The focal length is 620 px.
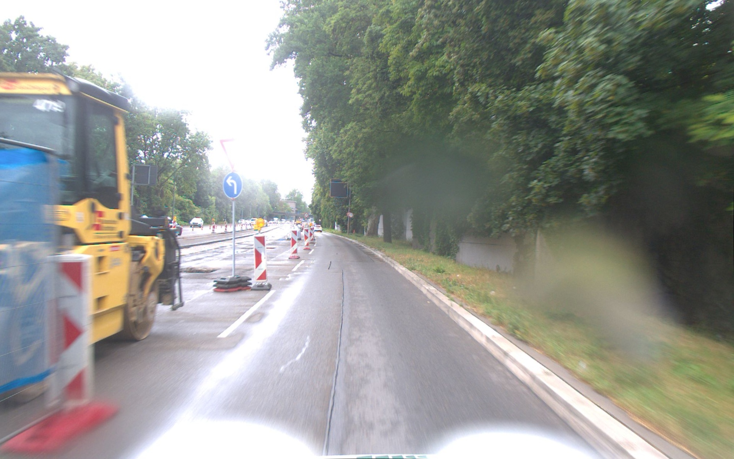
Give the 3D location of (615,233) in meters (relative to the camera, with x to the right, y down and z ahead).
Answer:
(6.13, 0.17, 15.60)

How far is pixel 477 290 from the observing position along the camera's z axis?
13455 mm

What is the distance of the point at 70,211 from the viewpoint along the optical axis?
5.99 metres

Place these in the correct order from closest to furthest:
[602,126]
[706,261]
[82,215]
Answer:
1. [82,215]
2. [602,126]
3. [706,261]

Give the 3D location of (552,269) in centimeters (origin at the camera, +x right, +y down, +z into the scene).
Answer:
(497, 114, 1708)

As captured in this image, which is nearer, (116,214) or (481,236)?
(116,214)

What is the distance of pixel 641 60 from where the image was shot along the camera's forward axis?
8674mm

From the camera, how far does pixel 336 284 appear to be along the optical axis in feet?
53.1

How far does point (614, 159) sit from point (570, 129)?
1571 millimetres

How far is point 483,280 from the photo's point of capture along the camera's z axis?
1684 cm

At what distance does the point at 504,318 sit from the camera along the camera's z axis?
29.8ft

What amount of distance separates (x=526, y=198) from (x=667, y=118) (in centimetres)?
451

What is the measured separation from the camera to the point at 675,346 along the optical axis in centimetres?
733

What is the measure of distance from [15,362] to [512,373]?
4.68m

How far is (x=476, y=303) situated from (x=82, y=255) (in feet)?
22.7

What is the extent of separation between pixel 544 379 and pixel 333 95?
41.0 metres

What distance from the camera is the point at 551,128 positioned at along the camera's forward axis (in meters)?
12.8

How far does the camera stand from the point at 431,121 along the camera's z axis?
25978 millimetres

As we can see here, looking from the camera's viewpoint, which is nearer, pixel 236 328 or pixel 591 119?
pixel 236 328

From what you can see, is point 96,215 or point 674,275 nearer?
point 96,215

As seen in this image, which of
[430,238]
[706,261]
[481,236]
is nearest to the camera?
[706,261]

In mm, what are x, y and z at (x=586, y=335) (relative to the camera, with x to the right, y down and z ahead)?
(2771, 1352, 8008)

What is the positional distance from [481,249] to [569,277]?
29.2ft
